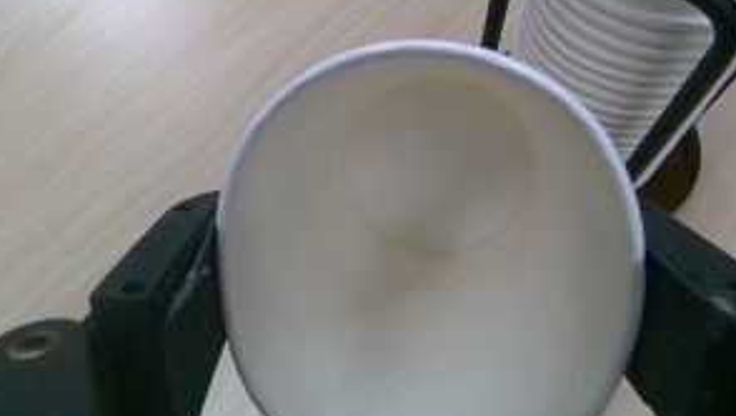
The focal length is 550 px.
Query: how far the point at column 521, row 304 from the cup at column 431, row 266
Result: Around 1.0 in.
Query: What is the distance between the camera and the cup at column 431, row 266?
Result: Around 4.6 in.
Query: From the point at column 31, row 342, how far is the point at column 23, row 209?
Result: Around 8.3 in.
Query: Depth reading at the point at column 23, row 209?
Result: Around 9.5 in.
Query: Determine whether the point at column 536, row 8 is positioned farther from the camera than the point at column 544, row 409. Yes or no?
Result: Yes.
